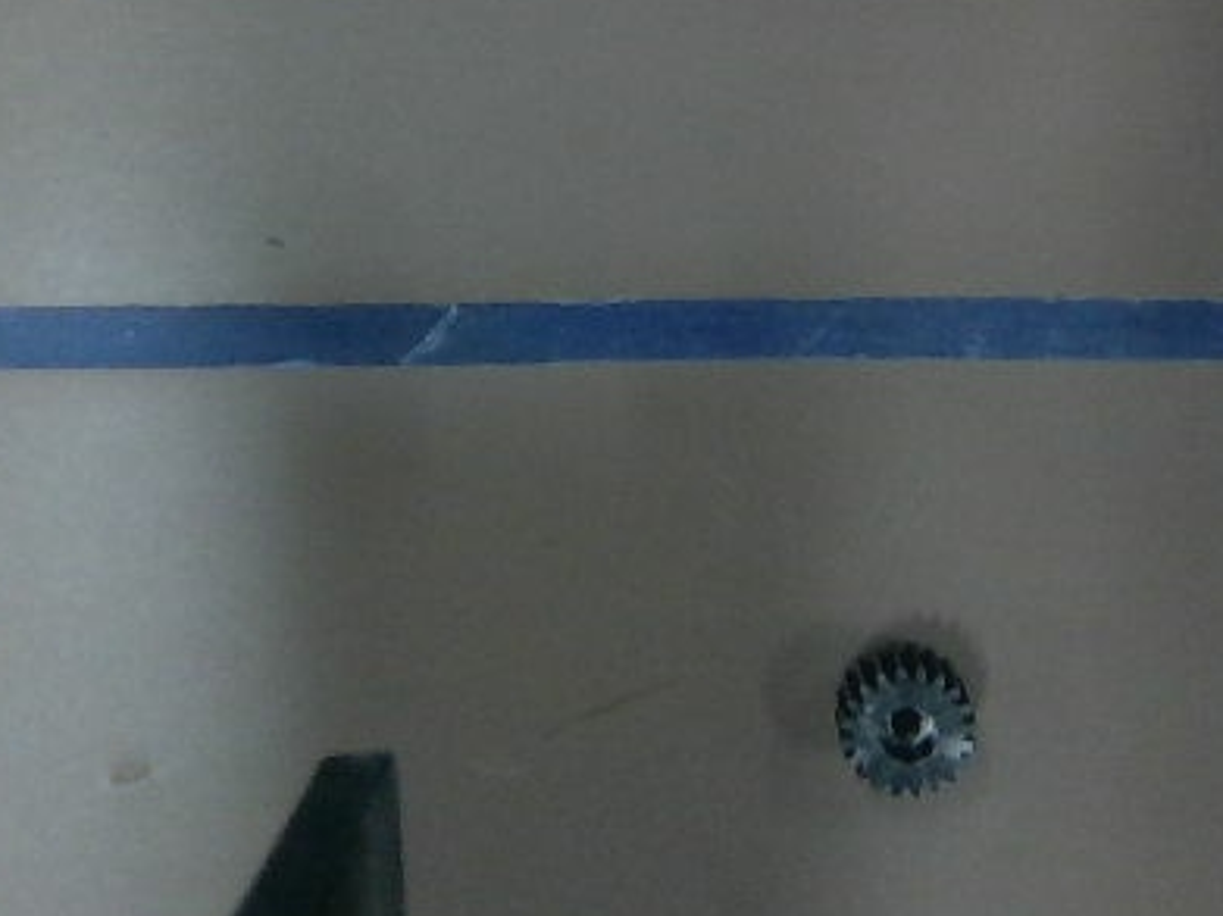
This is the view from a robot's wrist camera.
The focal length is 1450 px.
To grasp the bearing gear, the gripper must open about 0.022 m.
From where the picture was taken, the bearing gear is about 0.234 m away.
